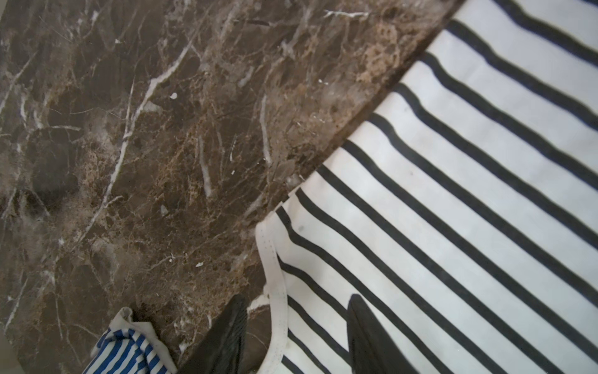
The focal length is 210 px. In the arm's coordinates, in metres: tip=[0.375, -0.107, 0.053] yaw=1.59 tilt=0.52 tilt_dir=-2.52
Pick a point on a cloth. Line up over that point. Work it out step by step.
Cloth: at (443, 220)
Spot straight below the gripper: (316, 267)
Gap right in the picture ≈ 0.069 m
Gap up in the picture ≈ 0.033 m
Picture right, in the arm's axes = (cos(yaw), sin(yaw)) = (cos(1.59), sin(1.59)) = (-0.019, 1.000)
Picture up, in the arm's axes = (-sin(yaw), cos(yaw)) = (-1.000, -0.019)
Move = gap right × picture right + gap up × picture up = 0.069 × (-0.019, 1.000) + 0.033 × (-1.000, -0.019) = (-0.034, 0.068) m
New position = tip + move = (0.375, -0.107) + (-0.034, 0.068) = (0.341, -0.039) m
Distance to move = √((-0.034)² + 0.068²) = 0.076 m
Already lined up (within 0.02 m)? 0.076 ≥ 0.02, so no
